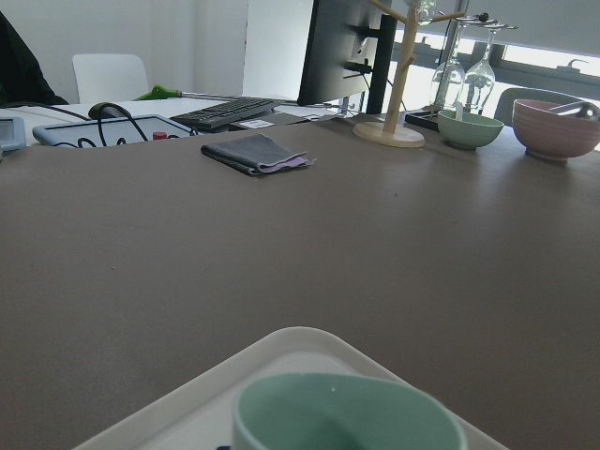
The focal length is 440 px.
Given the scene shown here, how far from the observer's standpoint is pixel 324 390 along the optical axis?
0.18m

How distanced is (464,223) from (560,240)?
11.8 centimetres

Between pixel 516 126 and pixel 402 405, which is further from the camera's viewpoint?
pixel 516 126

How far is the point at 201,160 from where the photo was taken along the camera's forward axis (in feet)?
2.06

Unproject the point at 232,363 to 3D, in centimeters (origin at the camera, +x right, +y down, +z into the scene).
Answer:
(-4.1, 8.2, 26.4)

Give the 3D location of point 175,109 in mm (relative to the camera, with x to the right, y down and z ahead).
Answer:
(-377, -358, 1317)

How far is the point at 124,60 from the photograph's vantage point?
6.527 feet

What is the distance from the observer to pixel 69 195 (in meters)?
0.47

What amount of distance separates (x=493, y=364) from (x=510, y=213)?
34.2 cm

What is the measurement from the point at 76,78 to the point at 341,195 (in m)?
1.77

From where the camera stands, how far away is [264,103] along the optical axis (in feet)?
4.66

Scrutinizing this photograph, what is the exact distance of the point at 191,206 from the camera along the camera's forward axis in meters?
0.48

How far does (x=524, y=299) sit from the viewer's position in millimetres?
400

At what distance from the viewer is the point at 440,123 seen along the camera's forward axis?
914 millimetres

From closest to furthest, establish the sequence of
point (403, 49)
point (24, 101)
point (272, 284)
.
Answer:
1. point (272, 284)
2. point (403, 49)
3. point (24, 101)

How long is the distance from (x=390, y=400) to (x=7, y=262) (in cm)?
32.1

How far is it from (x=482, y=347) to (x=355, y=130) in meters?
0.64

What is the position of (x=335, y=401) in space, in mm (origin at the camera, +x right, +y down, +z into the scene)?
(14, 71, 178)

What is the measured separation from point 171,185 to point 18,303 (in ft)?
0.83

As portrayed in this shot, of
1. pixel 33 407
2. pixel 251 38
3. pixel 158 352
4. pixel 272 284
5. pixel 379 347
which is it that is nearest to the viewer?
pixel 33 407

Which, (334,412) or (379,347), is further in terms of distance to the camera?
(379,347)

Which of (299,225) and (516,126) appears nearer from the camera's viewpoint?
(299,225)

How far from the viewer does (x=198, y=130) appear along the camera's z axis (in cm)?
113.2
